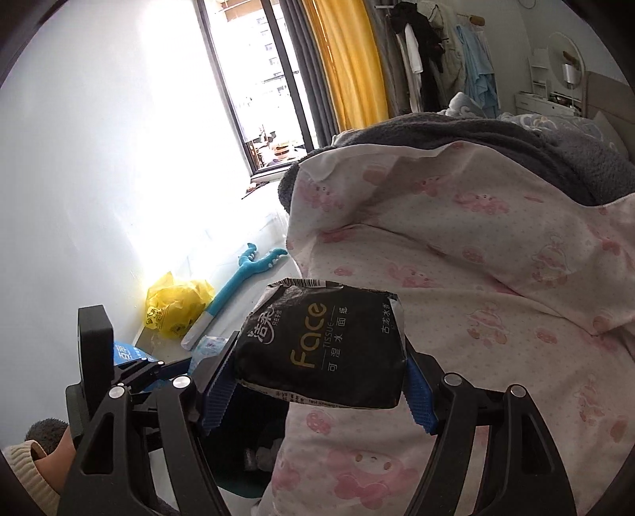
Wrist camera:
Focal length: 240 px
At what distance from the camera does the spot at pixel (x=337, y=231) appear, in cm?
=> 40.4 cm
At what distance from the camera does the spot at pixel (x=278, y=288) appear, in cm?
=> 12.1 cm
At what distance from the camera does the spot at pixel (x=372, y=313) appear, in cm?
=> 10.6 cm
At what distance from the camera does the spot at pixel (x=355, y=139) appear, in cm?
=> 32.2 cm
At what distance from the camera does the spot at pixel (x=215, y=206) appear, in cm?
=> 160.9 cm
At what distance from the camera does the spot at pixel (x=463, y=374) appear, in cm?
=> 17.0 cm
